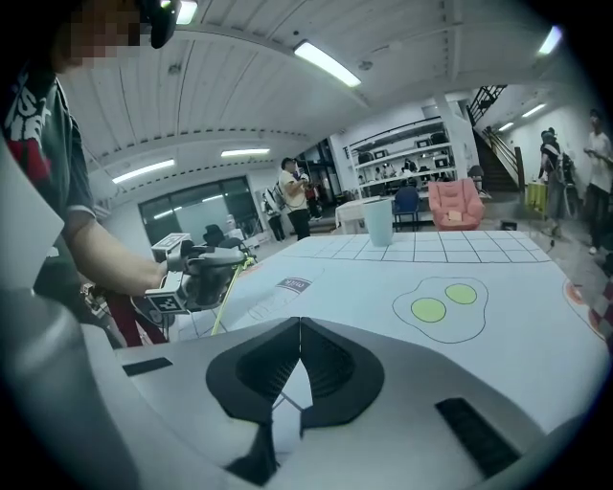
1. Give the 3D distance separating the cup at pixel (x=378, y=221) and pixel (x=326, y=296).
about 23.1 cm
